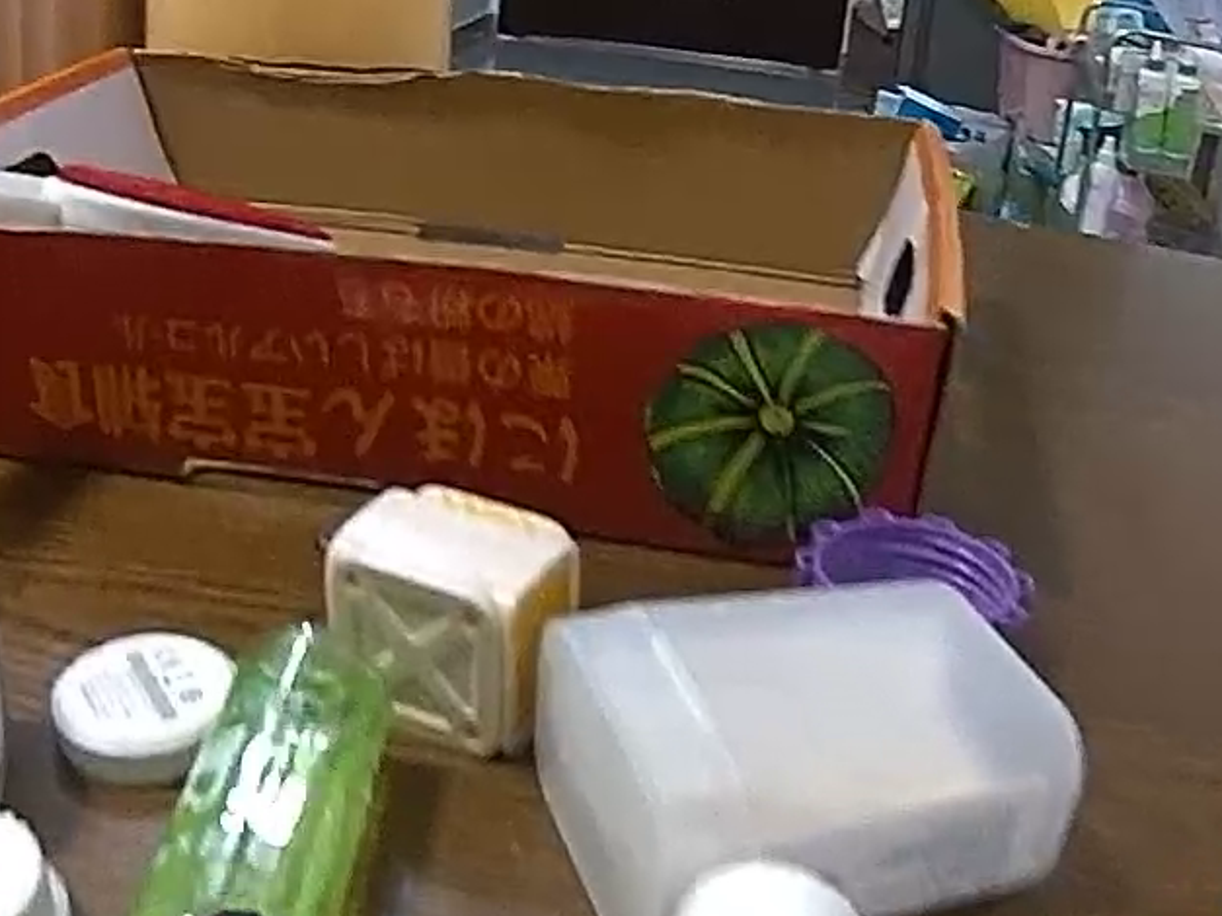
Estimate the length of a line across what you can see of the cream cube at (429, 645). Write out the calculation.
Actual size ~ 5.2 cm
Edge pixels: (401, 739), (476, 495)
Size in pixels = sqrt((476 - 401)**2 + (739 - 495)**2) = 255 px
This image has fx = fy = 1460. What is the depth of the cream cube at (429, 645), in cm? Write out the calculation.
Distance = focal length * actual size / size in pixels = 1460 * 5.2 / 255 = 29.8 cm
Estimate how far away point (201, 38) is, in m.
0.55
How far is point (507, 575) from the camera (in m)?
0.28
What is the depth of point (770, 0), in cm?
449.2
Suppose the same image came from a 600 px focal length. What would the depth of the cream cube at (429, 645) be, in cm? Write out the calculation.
Distance = focal length * actual size / size in pixels = 600 * 5.2 / 255 = 12.2 cm
